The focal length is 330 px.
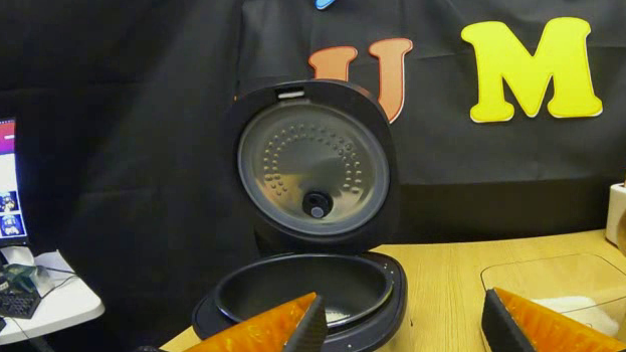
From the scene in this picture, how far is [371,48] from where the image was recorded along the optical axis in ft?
2.707

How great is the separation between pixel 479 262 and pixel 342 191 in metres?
0.421

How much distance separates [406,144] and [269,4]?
2.417 feet

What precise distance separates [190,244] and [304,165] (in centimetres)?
73.8

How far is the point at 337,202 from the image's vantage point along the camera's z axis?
403mm

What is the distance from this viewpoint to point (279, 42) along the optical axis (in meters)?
0.953

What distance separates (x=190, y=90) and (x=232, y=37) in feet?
0.843

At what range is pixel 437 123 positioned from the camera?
74.1 cm

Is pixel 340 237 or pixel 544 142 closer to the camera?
pixel 340 237

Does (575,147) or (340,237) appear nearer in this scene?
(340,237)

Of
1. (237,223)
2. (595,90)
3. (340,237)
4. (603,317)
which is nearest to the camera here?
(603,317)

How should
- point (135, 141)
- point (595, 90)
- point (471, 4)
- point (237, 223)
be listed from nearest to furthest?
point (595, 90), point (471, 4), point (135, 141), point (237, 223)

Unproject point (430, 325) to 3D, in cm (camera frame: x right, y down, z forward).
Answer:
(16.0, 26.0, 41.0)

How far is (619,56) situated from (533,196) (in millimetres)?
476

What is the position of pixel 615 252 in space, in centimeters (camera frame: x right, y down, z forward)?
(62.0, 20.6, 43.0)

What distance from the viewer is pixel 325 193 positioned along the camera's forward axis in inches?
15.76

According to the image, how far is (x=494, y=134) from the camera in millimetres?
666

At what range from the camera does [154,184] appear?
0.896m

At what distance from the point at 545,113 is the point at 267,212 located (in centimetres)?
65.7

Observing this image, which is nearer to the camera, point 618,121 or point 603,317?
point 603,317

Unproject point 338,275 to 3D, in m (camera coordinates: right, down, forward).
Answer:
(0.026, 0.139, 0.379)

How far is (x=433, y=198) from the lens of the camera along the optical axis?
76.9cm

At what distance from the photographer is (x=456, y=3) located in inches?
26.15
